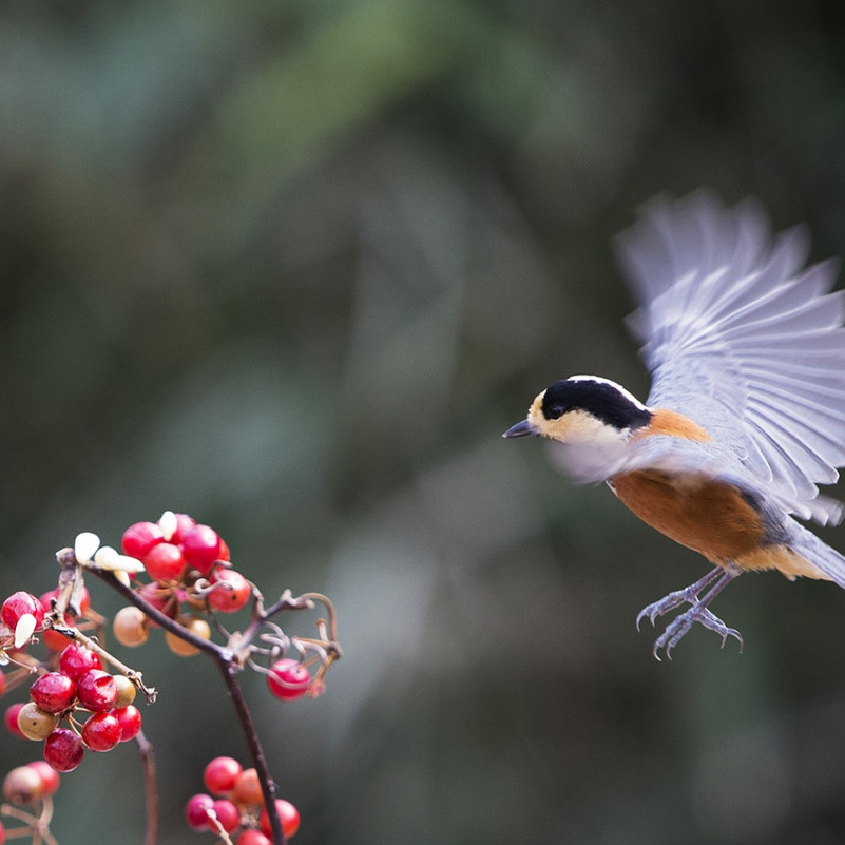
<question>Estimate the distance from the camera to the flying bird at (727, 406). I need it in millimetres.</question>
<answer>approx. 494 mm</answer>
